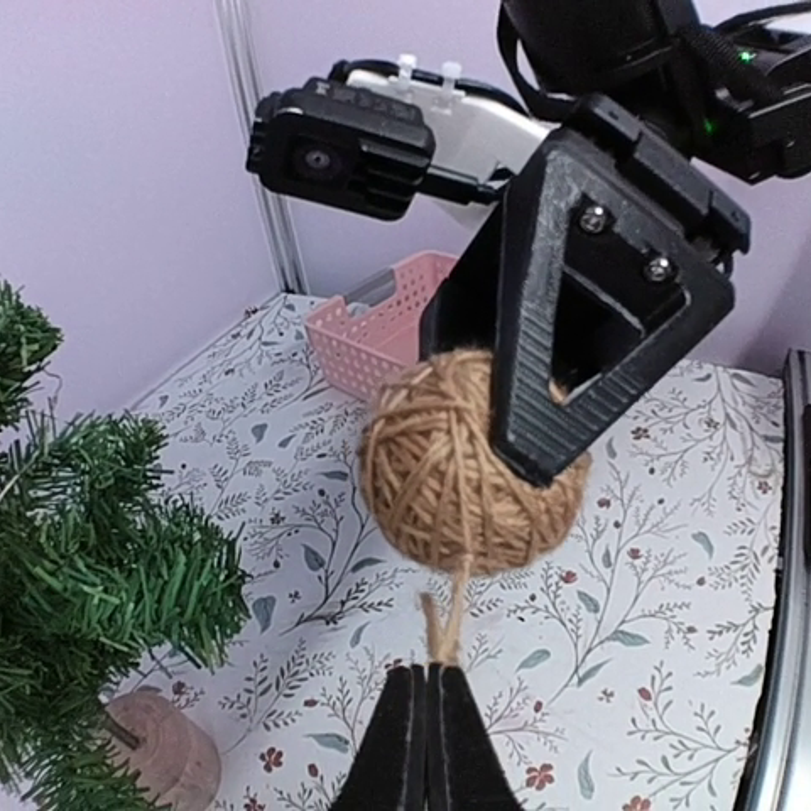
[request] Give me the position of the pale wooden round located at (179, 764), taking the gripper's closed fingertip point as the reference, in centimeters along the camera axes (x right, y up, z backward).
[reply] (-14.1, -16.0, -17.3)
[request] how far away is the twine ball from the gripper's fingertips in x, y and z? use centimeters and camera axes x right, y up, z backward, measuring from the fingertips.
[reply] (0.5, 3.0, -2.0)
